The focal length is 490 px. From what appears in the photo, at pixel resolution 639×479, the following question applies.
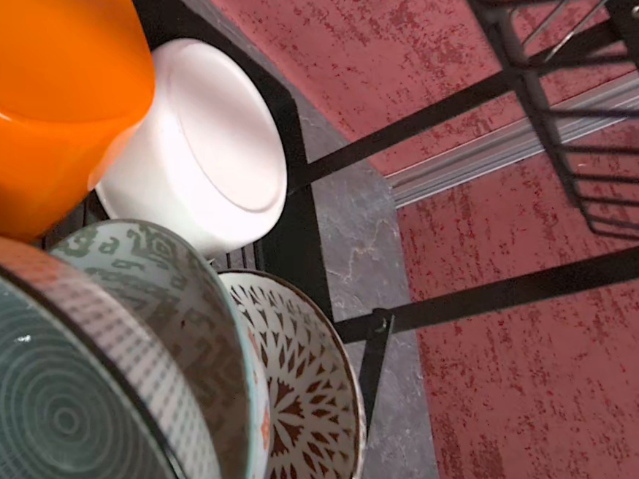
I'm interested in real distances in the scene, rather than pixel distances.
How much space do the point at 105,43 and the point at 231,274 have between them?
105 millimetres

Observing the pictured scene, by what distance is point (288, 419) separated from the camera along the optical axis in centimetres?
19.0

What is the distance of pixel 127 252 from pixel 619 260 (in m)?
0.198

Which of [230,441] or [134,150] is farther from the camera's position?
[134,150]

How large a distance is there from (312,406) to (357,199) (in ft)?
1.318

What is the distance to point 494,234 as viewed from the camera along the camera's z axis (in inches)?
26.66

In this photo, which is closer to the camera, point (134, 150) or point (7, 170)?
point (7, 170)

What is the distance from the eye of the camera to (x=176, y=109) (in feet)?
0.676

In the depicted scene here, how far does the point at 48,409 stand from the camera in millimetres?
117

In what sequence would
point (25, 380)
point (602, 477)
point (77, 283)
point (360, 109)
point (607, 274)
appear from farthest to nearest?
point (360, 109) → point (602, 477) → point (607, 274) → point (25, 380) → point (77, 283)

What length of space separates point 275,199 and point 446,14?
34.7 cm

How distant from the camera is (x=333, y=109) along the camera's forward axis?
612mm

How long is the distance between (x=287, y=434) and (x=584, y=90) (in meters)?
0.597

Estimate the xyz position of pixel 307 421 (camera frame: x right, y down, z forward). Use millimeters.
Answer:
(-6, 64, 188)

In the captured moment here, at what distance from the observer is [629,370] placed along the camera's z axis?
562 mm

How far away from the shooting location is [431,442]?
0.548 metres

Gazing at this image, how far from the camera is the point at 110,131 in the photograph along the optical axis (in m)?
0.141

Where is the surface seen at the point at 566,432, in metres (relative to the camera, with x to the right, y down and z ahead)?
(0.234, 0.181, 0.566)

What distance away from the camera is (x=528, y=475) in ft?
1.863

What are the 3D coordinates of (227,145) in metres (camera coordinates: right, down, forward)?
(-0.046, -0.042, 0.233)

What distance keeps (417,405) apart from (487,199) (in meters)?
0.279

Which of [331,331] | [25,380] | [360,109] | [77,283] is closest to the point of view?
[77,283]

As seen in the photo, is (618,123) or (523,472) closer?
(523,472)
